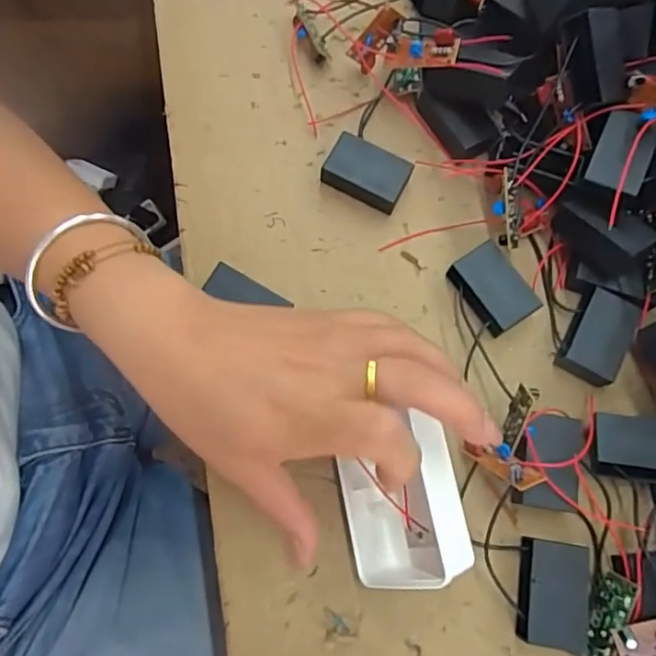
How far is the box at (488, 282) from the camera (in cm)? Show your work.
Opposite edges: (466, 253), (519, 322)
Real span ≈ 4.9 cm
Span in the image = √((519 − 466)² + (322 − 253)²) = 87 px
Focal length ≈ 560 px
Depth = focal length × real span ÷ span in the image = 560 × 4.9 ÷ 87 = 31.5 cm
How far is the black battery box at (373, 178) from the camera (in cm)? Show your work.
Opposite edges: (329, 153), (403, 191)
Real span ≈ 4.9 cm
Span in the image = √((403 − 329)² + (191 − 153)²) = 83 px
Depth = focal length × real span ÷ span in the image = 560 × 4.9 ÷ 83 = 33.1 cm
